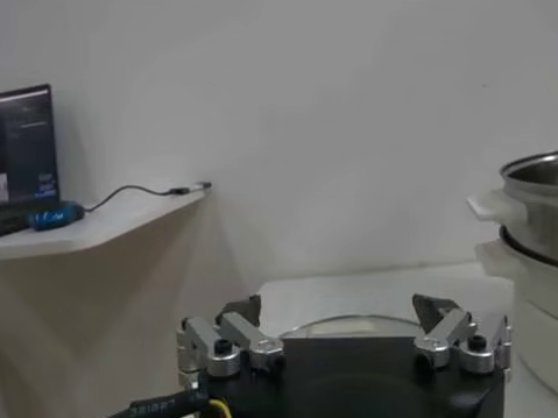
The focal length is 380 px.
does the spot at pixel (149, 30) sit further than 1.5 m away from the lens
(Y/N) N
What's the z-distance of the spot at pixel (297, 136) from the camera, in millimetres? The camera is 741 mm from the spot at pixel (297, 136).
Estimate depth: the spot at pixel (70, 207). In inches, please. Roughly 24.2 in.
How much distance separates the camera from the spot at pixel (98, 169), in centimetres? I'd estimate 86.4 cm.
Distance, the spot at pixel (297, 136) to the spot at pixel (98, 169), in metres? Looks like 0.444 m.
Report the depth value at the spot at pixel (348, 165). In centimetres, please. It's roughly 72.8 cm from the lens.
